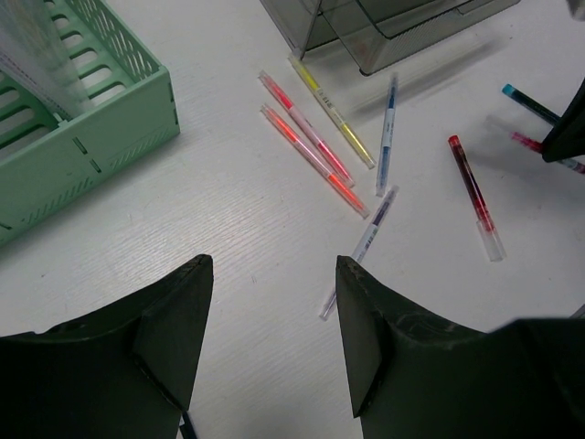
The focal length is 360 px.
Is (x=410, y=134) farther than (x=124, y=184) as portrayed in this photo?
Yes

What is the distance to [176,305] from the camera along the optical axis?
10.2 centimetres

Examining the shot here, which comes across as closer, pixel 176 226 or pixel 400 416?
pixel 400 416

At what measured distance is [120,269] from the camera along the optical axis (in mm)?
304

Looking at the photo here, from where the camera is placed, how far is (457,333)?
0.07 metres

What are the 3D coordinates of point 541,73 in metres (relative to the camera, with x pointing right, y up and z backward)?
(0.332, 0.193, -0.460)

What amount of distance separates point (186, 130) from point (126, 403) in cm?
31.2

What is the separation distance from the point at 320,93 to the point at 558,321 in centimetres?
37.9

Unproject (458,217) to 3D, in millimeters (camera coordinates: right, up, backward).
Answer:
(183, 6, -378)

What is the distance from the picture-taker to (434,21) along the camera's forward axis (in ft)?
1.03

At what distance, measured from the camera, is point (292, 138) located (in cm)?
36.3

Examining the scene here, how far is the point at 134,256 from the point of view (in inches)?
12.16

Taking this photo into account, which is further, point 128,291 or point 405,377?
point 128,291

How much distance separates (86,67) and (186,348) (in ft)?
1.12

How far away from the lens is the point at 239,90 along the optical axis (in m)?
0.37

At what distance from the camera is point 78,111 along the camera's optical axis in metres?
0.27

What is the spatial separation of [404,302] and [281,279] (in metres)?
0.24

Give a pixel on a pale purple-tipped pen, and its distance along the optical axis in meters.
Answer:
(361, 246), 0.344 meters
